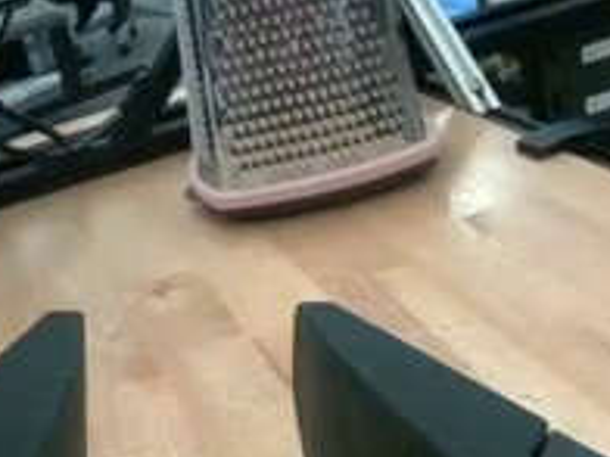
Q1. From this vantage point, how far off is the surface at 281,396? Use a full sentence.
A1. Looking through the camera, the surface at 281,396 is about 443 mm away.

Q2. how far away is the surface at 157,306 from the camera in this shot
Use a full sentence.
A2. The surface at 157,306 lies at roughly 545 mm from the camera.

Q3. I'd like the distance from the camera to the surface at 219,20. Use a full sentence.
A3. The camera is separated from the surface at 219,20 by 602 mm.

Q4. From the camera, how far is the surface at 592,188? Use a full sentence.
A4. Relative to the camera, the surface at 592,188 sits at a depth of 584 mm.

Q5. In this picture, how far from the camera is the surface at 262,265? Use a full sentence.
A5. The z-distance from the camera to the surface at 262,265 is 568 mm.

Q6. Please tell me the depth of the surface at 294,17 as seen from the camera. Use a full sentence.
A6. By my estimate, the surface at 294,17 is 602 mm from the camera.

Q7. Please report the distance between the lens and the surface at 387,20. Use a full sentence.
A7. In camera coordinates, the surface at 387,20 has a depth of 631 mm.

